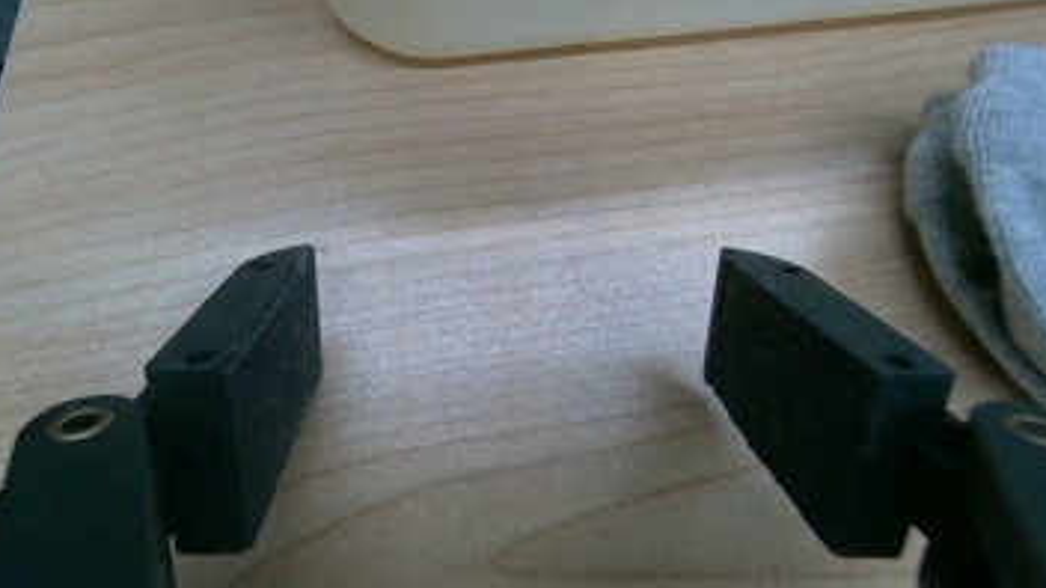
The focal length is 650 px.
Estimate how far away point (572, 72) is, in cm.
14.3
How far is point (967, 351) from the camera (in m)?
0.114
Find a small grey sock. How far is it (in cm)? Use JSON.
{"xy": [993, 161], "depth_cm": 10.2}
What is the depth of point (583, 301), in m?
0.115
